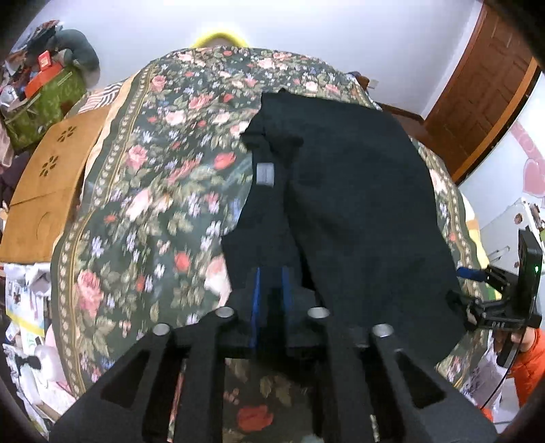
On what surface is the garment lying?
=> It is lying on a bed with a floral cover.
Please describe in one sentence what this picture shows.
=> A dark garment lies partly folded on a flower-patterned bed, with black gripper fingers at the bottom of the view and another black gripper holding the cloth at the right.
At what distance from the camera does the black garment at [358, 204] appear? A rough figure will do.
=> Depth: 22cm.
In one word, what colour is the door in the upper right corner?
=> Brown
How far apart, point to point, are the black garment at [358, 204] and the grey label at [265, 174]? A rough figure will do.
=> Close to 11cm.
